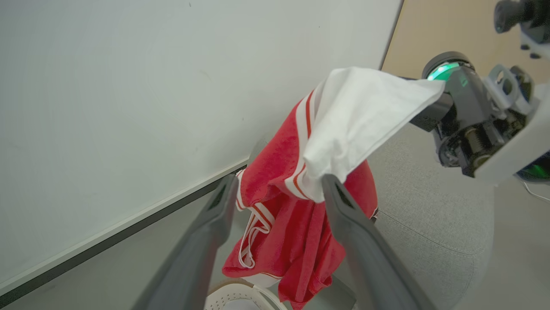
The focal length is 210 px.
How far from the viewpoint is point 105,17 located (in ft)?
1.288

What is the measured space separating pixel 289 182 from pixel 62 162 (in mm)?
572

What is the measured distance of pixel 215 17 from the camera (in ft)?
1.799

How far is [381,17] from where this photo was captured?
1.066 m

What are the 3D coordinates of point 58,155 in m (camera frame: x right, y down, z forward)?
(-0.471, -0.020, 0.432)

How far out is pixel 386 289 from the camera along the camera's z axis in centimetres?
5.7

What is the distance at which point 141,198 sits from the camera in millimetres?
627

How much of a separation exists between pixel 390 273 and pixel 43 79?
1.936 feet

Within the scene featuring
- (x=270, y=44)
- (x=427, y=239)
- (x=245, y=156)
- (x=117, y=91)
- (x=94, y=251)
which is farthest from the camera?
(x=245, y=156)

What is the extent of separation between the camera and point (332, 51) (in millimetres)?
1017

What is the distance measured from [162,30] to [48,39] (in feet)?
0.697

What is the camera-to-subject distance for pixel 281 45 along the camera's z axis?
0.766 meters

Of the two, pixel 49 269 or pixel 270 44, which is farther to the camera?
pixel 270 44

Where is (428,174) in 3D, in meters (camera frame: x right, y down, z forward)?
(0.329, 0.021, 0.442)

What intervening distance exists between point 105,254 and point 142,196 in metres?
0.206

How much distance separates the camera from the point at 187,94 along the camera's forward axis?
0.591 metres

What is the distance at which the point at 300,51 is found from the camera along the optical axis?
33.67 inches

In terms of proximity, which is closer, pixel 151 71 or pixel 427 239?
pixel 427 239

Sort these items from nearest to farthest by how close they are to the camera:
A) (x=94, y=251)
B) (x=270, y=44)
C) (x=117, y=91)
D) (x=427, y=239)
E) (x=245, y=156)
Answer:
(x=427, y=239) < (x=117, y=91) < (x=94, y=251) < (x=270, y=44) < (x=245, y=156)

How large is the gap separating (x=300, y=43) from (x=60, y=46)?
733mm

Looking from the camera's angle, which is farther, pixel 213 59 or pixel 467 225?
pixel 213 59

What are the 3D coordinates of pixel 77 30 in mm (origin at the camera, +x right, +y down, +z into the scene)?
(-374, -253, 370)

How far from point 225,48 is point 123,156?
415 millimetres
